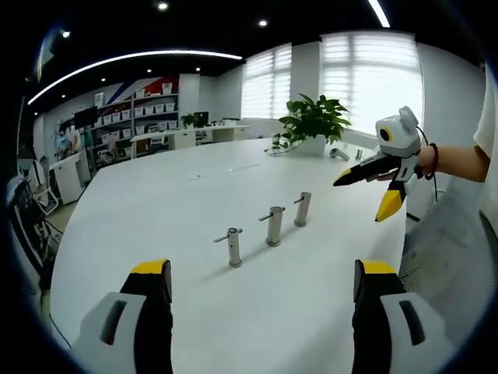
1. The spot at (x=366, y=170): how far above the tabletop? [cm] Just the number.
12.9
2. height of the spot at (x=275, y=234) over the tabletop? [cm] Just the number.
2.2
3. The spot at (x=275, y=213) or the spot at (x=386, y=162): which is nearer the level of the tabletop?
spot at (x=275, y=213)
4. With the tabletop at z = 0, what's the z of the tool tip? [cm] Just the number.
8.9
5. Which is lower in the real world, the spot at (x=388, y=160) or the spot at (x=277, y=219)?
spot at (x=277, y=219)
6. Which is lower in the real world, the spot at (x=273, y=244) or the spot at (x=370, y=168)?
spot at (x=273, y=244)
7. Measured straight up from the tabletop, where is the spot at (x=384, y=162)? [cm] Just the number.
14.7
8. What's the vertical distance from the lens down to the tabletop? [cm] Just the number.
19.1
